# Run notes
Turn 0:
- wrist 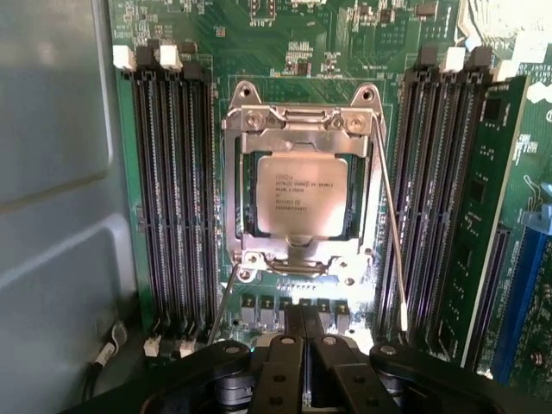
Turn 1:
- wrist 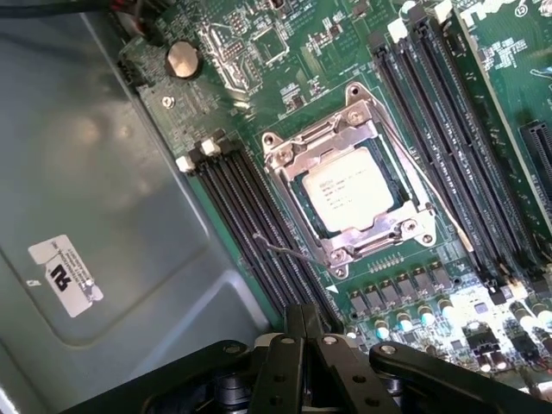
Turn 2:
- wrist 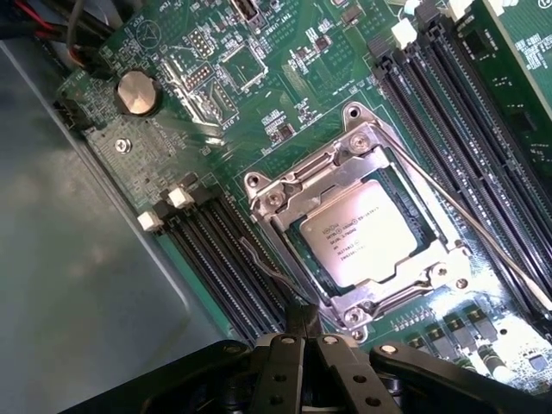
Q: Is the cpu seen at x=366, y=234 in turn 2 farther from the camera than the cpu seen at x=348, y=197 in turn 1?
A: No
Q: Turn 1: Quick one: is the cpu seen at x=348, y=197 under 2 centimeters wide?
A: No
